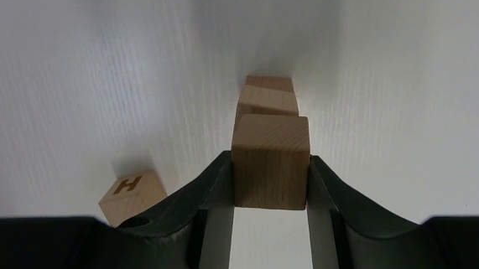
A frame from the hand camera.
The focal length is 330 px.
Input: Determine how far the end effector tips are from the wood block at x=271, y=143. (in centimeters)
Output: approximately 2.4 cm
